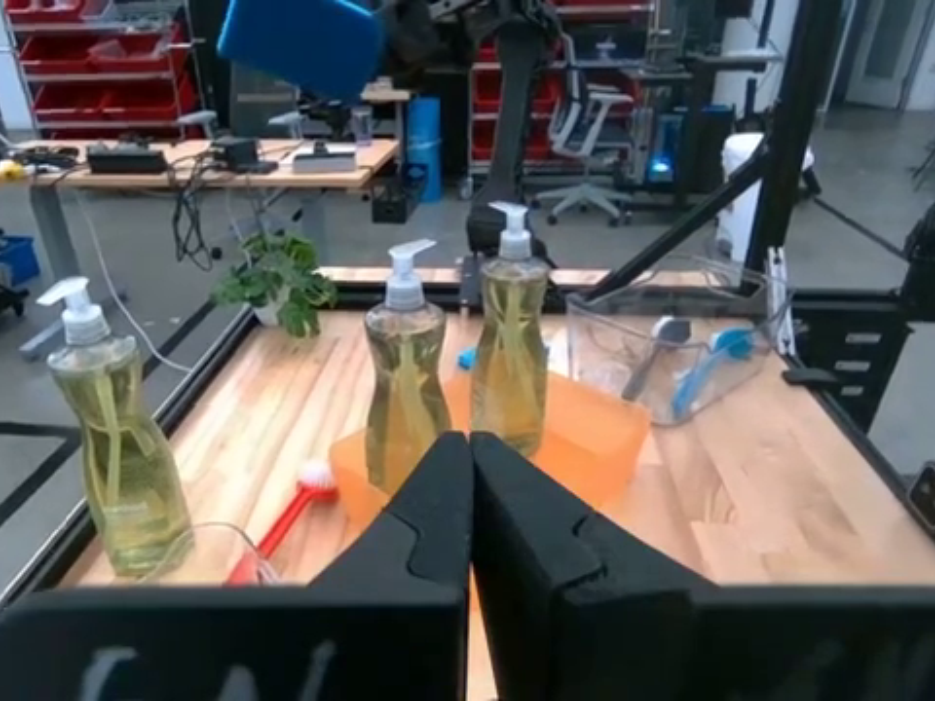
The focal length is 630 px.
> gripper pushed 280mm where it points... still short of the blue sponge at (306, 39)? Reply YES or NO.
YES
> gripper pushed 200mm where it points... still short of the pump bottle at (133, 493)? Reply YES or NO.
YES
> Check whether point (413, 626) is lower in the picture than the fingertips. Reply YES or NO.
YES
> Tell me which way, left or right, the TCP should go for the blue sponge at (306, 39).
left
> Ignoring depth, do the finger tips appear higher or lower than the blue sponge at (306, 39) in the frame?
lower
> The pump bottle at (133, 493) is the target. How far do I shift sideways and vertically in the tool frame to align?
left: 9.0in / down: 8.2in
